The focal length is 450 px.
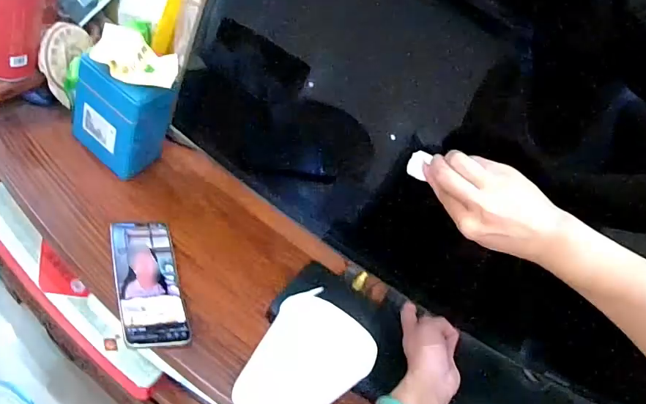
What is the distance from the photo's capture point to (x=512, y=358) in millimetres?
553

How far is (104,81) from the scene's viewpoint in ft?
1.622

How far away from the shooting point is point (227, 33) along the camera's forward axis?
1412 millimetres

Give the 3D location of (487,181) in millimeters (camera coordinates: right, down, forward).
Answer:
(136, -15, 359)

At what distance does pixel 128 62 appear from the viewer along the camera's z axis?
491mm

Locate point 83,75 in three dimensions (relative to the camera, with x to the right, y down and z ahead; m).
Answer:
(-0.313, -0.147, 0.504)

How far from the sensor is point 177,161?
0.647 meters

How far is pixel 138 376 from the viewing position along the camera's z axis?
1.634 ft

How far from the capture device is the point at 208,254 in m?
0.556

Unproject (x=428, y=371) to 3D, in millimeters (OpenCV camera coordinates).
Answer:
(101, 176, 430)

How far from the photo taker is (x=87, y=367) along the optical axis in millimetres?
615

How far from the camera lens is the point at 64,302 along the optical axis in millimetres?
504
